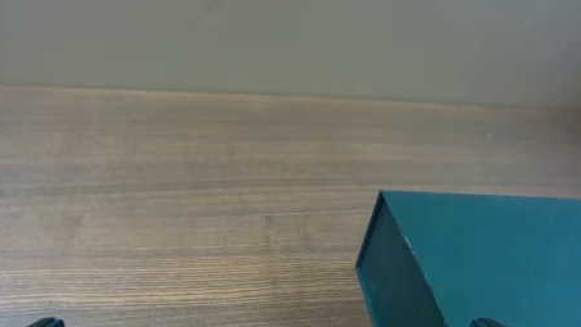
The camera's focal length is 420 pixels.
Is the point at (171, 185) more distant from the camera than 17 cm? Return a boolean.
true
Is the point at (49, 81) more distant from the camera than 30 cm? Return a boolean.
true
Is the point at (553, 109) more distant from the camera than 50 cm? Return a boolean.
true
Is the point at (89, 255) more distant from the camera than 17 cm? Return a boolean.
true
Is the point at (481, 180) more distant from the camera than 80 cm? Return a boolean.
false
